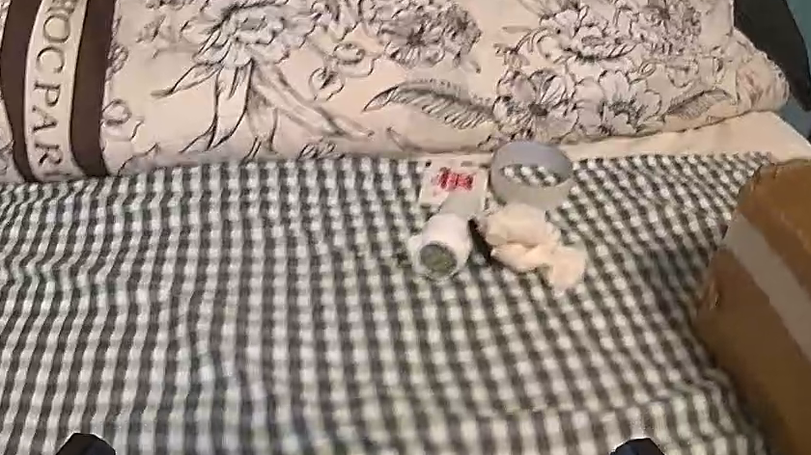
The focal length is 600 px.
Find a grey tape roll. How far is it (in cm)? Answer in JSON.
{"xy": [525, 152], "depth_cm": 57.0}
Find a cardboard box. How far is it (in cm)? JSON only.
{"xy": [788, 287], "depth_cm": 29.5}
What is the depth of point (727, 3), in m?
0.710
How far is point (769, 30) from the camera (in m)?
0.725
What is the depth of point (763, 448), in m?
0.329
